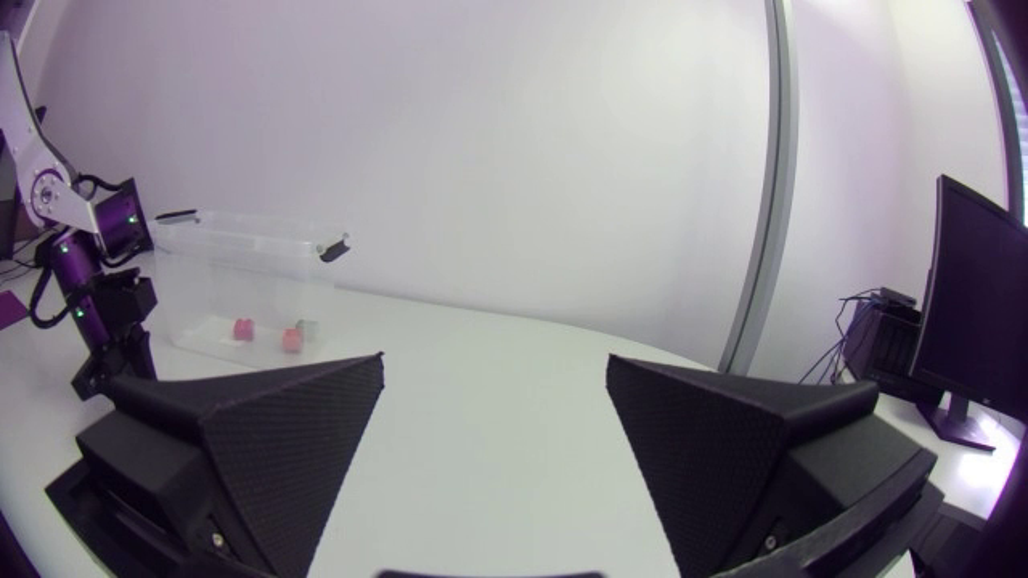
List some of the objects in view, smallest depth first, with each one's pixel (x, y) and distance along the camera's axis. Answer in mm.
- clear plastic bin: [230, 286]; 359 mm
- pink cube: [243, 329]; 376 mm
- pink cube: [293, 339]; 388 mm

